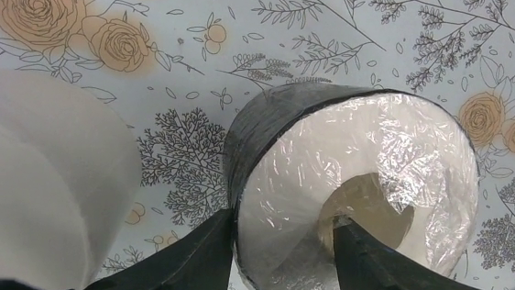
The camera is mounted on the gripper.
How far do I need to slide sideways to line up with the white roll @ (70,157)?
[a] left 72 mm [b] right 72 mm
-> [a] left 72 mm
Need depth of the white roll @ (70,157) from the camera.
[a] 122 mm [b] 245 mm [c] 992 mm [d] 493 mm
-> [a] 122 mm
